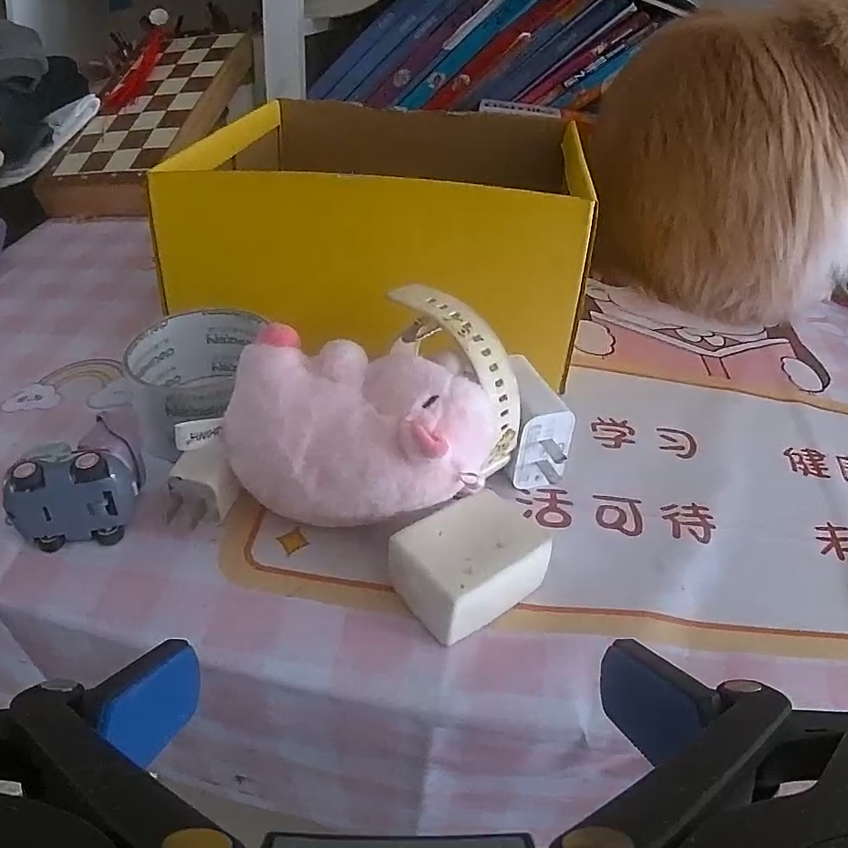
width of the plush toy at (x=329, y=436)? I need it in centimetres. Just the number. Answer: 6.5
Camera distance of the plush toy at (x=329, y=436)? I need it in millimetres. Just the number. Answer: 255
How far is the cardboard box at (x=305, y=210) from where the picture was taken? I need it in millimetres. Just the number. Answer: 332
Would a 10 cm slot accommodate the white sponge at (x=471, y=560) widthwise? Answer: yes
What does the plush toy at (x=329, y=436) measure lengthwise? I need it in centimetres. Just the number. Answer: 10.5
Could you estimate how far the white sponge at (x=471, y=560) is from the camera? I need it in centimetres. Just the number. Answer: 25.5
